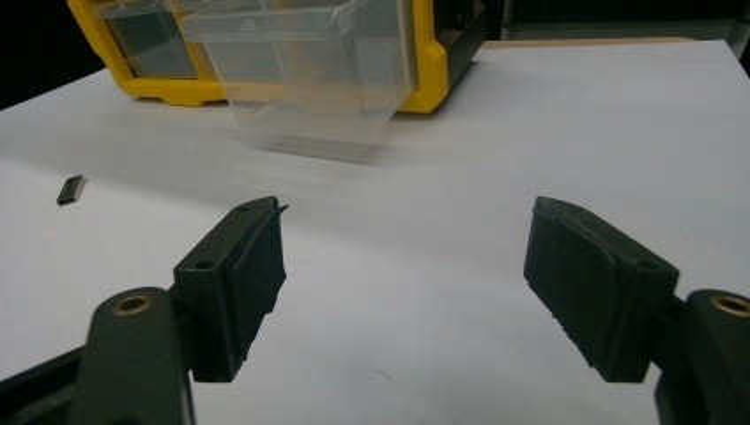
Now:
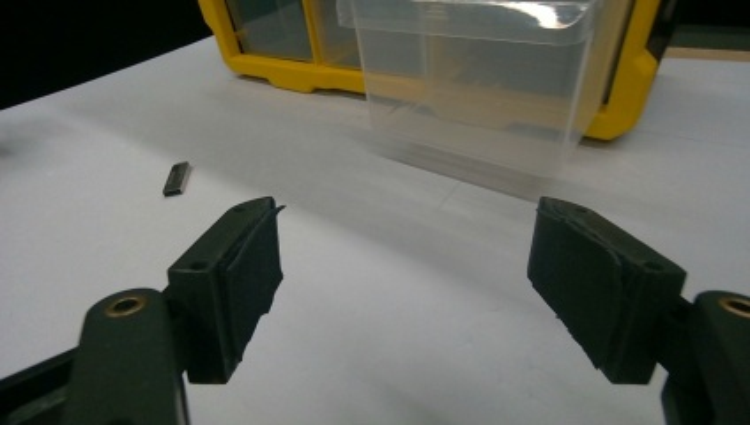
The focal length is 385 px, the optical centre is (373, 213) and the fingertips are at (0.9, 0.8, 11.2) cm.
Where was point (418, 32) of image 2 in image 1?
[253, 41]
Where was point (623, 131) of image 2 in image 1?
[437, 105]
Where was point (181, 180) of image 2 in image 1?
[74, 190]
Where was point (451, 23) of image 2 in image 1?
[260, 31]
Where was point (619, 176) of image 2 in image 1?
[434, 138]
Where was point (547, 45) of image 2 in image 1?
[331, 40]
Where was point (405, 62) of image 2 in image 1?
[263, 68]
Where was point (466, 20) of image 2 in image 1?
[269, 28]
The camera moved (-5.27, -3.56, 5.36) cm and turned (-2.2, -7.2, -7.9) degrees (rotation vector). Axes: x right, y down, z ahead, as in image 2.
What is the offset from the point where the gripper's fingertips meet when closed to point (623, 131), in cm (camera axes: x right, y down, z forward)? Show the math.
Match in image 1: (437, 105)
Lens distortion: small
Without the rotation = (437, 105) rotated by (2.2, 7.2, 7.9) degrees = (505, 99)
Shift in x = 505 - 623 = -118 px
Pixels from centre = 505 - 373 = 132 px
Depth = (focal length · move right - pixels from centre · move ahead) / shift = (385 · (-5.27) - 132 · 5.36) / (-118) = (-2028.95 - 707.52) / (-118) = -2736.47 / (-118) = 23.2 cm
Right of the camera = (x - centre x) · depth / focal length = (623 - 373) · 23.2 / 385 = 15.1 cm
Down from the camera = (y - centre y) · depth / focal length = (131 - 213) · 23.2 / 385 = -4.9 cm
From the fingertips = (right, down, depth) - fingertips = (15.1, -4.9, 23.2) - (0.9, 0.8, 11.2) = (14.2, -5.7, 12.0) cm
If I closed now, would that point be between the fingertips? no
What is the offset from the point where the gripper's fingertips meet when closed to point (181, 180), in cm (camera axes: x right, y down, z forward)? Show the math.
Match in image 1: (74, 190)
Lens distortion: small
Without the rotation = (74, 190) rotated by (2.2, 7.2, 7.9) degrees = (150, 143)
Shift in y = 143 - 180 = -37 px
Pixels from centre = 143 - 213 = -70 px
Depth = (focal length · move down - pixels from centre · move ahead) / shift = (385 · (-3.56) - (-70) · 5.36) / (-37) = (-1370.6 - (-375.2)) / (-37) = -995.4 / (-37) = 26.9 cm
Right of the camera = (x - centre x) · depth / focal length = (181 - 373) · 26.9 / 385 = -13.4 cm
Down from the camera = (y - centre y) · depth / focal length = (180 - 213) · 26.9 / 385 = -2.3 cm
From the fingertips = (right, down, depth) - fingertips = (-13.4, -2.3, 26.9) - (0.9, 0.8, 11.2) = (-14.3, -3.1, 15.7) cm
If I closed now, would that point be between the fingertips? no
